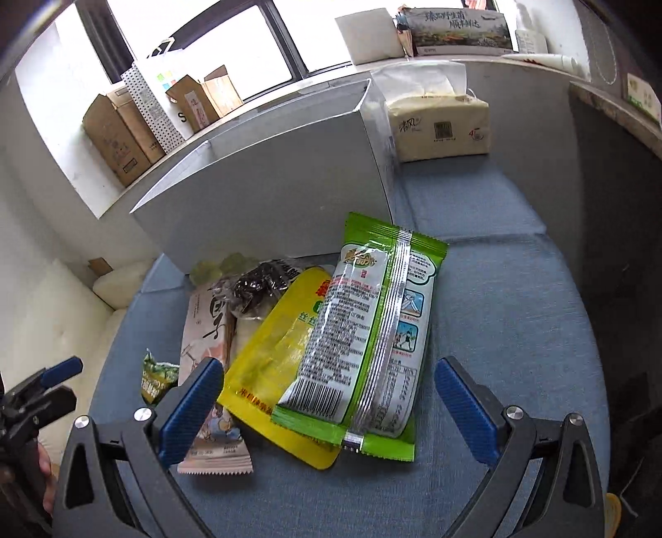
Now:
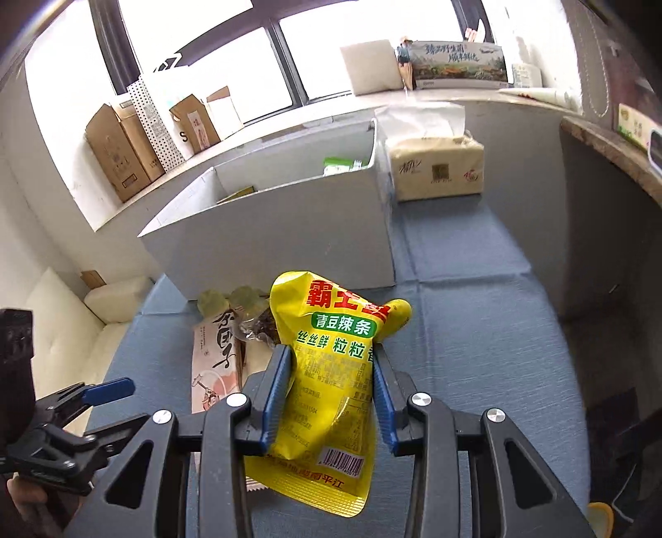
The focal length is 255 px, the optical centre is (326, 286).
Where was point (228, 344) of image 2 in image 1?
[219, 314]
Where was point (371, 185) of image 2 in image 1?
[359, 128]
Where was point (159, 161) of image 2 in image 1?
[159, 143]
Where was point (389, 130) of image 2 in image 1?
[387, 91]
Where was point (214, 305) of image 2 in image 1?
[205, 275]
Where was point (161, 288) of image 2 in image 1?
[160, 266]
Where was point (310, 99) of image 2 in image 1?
[310, 72]
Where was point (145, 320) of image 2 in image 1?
[143, 298]
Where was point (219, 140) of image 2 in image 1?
[218, 117]
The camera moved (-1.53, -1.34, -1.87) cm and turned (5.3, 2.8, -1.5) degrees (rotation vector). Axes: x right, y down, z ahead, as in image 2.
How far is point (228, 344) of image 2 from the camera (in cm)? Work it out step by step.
In image 1: (219, 314)
Lens distortion: too large to triangulate
Estimated depth ≈ 21.2 cm
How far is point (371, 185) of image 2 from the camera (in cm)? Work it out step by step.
In image 1: (359, 128)
Lens distortion: too large to triangulate
Estimated depth ≈ 16.8 cm
